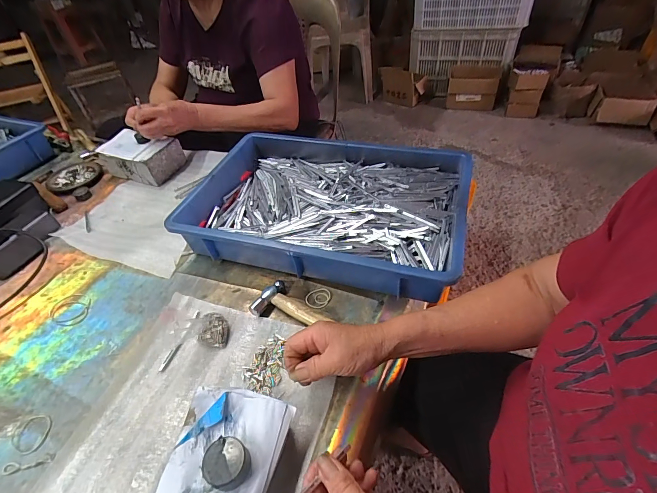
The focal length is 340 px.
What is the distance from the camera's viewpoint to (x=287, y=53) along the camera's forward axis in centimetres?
83.9

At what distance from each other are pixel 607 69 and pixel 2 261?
7.172ft

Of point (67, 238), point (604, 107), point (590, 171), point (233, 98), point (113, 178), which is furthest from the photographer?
point (604, 107)

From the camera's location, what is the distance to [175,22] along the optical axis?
780mm

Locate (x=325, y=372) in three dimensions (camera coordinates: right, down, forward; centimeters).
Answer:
(-0.3, 12.8, 34.4)

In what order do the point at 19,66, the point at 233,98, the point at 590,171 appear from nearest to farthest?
the point at 233,98, the point at 590,171, the point at 19,66

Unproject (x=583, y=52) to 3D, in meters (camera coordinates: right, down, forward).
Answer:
(1.186, -0.901, 1.579)

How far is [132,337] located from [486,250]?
3.485ft

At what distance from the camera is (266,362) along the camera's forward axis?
426mm

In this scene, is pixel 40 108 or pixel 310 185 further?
pixel 40 108

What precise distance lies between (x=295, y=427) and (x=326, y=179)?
0.398m

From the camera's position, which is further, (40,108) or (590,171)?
(40,108)

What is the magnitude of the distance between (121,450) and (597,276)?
47.0cm

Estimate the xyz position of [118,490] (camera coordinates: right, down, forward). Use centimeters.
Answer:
(-20.4, 23.7, 33.1)

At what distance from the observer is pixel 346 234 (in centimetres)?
50.7

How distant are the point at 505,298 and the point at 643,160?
141.8cm

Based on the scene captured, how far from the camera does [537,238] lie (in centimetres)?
114.8

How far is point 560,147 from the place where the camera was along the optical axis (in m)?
1.410

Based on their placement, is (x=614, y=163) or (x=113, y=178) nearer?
(x=113, y=178)

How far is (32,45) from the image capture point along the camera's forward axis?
1711mm

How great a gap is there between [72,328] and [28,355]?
0.055 meters

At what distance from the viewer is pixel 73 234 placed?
59.5cm

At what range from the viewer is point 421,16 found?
5.148 ft
